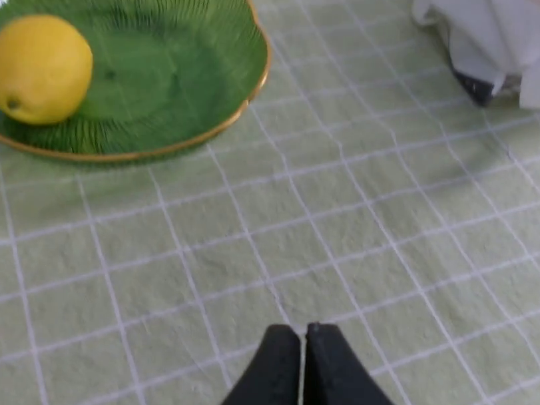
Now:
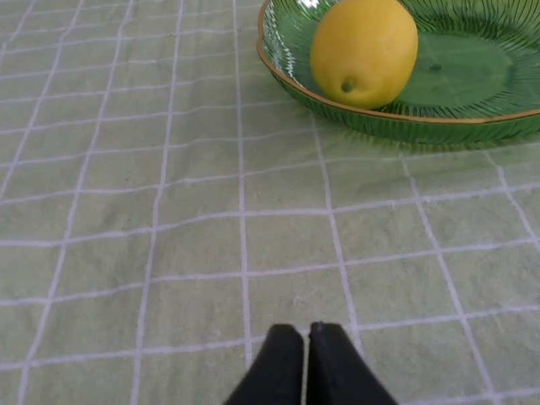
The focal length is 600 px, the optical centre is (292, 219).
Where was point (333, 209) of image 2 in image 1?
[15, 238]
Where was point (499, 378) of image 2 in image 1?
[143, 372]
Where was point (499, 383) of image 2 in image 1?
[143, 376]
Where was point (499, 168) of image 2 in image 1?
[157, 185]
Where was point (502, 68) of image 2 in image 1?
[167, 76]
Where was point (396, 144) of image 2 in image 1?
[72, 163]
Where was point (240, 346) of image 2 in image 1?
out of view
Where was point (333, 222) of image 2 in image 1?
[15, 251]
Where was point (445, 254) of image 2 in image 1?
[111, 272]
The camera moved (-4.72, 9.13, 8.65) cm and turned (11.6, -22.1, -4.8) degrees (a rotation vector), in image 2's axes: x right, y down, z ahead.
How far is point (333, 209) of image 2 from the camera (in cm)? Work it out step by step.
In image 1: (15, 238)
Lens distortion: small
Corrected for the turn = (15, 238) rotated by (-11.6, 22.1, 4.8) degrees = (256, 343)
Shift in y = 343 - 209 = 134 px
Pixels from centre = 343 - 219 = 124 px
Depth = (focal length * move down - pixels from centre * move ahead) / shift = (600 * 9.13 - 124 * 8.65) / 134 = (5478 - 1072.6) / 134 = 4405.4 / 134 = 32.9 cm
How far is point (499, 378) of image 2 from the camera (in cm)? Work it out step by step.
In image 1: (143, 372)
Lens distortion: small
Corrected for the turn = (143, 372) rotated by (-11.6, 22.1, 4.8) degrees = (358, 502)
Shift in x = 358 - 499 = -141 px
Pixels from centre = 358 - 292 = 66 px
Depth = (focal length * move right - pixels from centre * move ahead) / shift = (600 * (-4.72) - 66 * 8.65) / (-141) = (-2832 - 570.9) / (-141) = -3402.9 / (-141) = 24.1 cm
